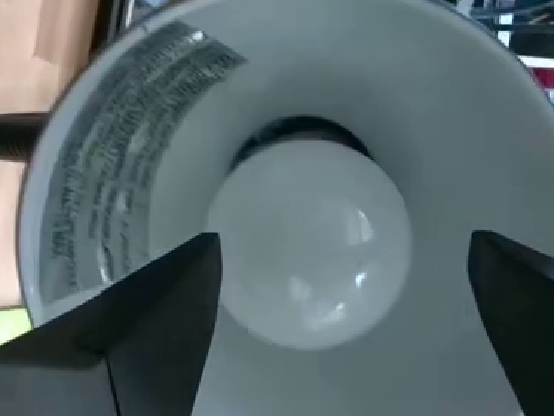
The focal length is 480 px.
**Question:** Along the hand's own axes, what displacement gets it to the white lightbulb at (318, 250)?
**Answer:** Left by 0.2 inches, then down by 1.0 inches, then forward by 1.8 inches.

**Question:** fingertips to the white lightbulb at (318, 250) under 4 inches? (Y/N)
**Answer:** Y.

